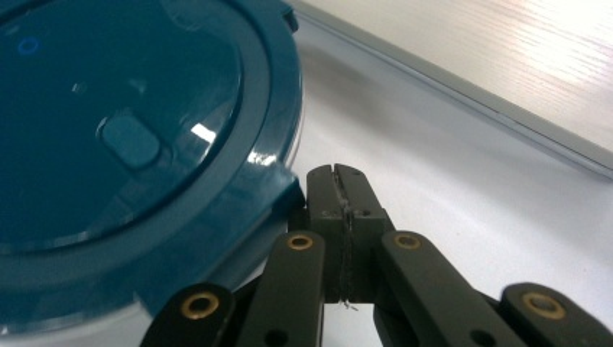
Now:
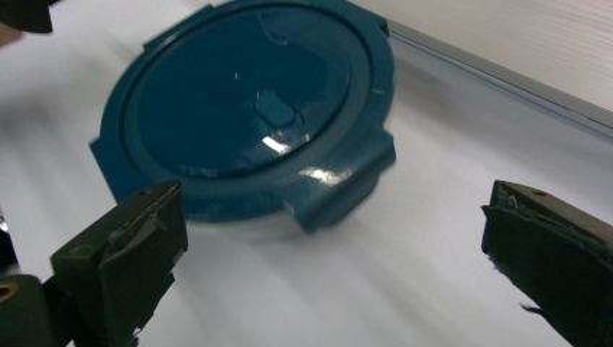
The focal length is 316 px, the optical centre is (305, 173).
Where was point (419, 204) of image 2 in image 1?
hidden
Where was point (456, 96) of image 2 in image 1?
[382, 95]
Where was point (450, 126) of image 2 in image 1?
[377, 132]
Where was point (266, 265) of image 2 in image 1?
hidden
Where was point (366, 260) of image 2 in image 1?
hidden
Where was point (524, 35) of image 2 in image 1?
[451, 26]
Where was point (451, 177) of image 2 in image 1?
[380, 194]
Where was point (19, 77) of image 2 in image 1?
out of view
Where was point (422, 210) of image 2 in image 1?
hidden
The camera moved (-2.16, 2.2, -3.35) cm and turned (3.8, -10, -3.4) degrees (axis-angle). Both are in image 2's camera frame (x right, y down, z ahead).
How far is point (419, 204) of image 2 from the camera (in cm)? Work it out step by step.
Same point in image 1: hidden, so can't triangulate
Depth ≈ 17.9 cm
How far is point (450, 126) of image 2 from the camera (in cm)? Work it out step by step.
Same point in image 1: (377, 132)
Lens distortion: small
Corrected for the turn = (377, 132) rotated by (-3.8, 10, 3.4) degrees = (439, 158)
Parallax in y = 158 - 126 = 32 px
Pixels from centre = 158 - 173 = -15 px
Depth = (focal length · move down - pixels from centre · move ahead) / parallax = (316 · 2.2 - (-15) · (-3.35)) / 32 = (695.2 - 50.25) / 32 = 644.95 / 32 = 20.2 cm
